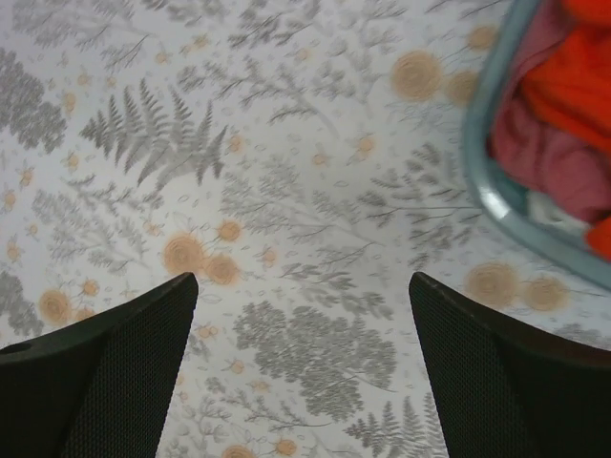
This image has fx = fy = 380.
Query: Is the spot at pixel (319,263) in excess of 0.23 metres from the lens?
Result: Yep.
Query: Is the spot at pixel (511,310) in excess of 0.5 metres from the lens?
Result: Nope.
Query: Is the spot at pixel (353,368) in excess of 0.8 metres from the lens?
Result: Nope.
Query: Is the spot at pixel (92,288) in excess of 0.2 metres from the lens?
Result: Yep.
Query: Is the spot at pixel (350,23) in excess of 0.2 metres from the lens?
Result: Yep.
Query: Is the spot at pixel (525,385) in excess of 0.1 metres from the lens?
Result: Nope.
